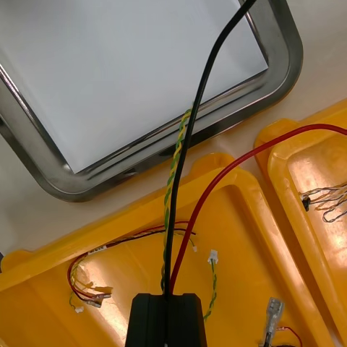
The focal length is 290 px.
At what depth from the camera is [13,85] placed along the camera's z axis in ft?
0.85

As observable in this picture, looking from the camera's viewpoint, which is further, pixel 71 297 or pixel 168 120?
pixel 71 297

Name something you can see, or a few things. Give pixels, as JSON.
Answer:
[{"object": "red wire", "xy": [210, 186]}, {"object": "yellow-green twisted strand", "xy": [174, 171]}, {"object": "black cable", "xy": [207, 70]}]

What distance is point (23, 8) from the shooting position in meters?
0.23

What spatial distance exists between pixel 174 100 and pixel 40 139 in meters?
0.13

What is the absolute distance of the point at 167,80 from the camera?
256 millimetres

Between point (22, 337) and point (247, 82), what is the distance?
349mm

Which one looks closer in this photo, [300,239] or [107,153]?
[300,239]

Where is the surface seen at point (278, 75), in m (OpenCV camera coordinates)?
(0.088, -0.082, 0.236)

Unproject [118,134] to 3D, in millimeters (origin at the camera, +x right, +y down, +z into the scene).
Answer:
(-53, -38, 274)

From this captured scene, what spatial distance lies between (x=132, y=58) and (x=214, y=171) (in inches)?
4.92

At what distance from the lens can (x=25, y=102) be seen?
0.26m

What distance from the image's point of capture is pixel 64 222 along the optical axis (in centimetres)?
31.6

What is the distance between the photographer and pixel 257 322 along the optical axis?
355 millimetres

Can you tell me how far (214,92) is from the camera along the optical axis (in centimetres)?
26.0

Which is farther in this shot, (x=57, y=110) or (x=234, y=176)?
(x=57, y=110)

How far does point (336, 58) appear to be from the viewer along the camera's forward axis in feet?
0.83

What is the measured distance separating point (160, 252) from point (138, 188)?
78 mm
